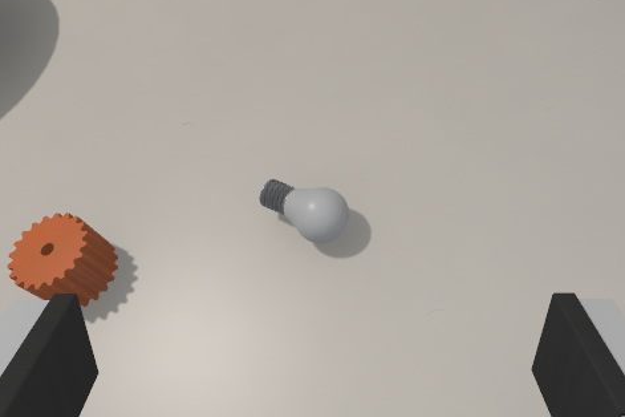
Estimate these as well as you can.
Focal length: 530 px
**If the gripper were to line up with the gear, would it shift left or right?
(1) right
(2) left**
2

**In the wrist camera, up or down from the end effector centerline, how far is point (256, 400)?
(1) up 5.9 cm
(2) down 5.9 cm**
2

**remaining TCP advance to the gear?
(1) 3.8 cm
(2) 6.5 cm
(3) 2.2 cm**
2

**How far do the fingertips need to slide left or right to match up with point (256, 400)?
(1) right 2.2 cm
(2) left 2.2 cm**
2

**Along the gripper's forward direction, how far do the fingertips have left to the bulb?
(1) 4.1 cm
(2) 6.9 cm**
2

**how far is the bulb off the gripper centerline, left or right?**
left 0.4 cm

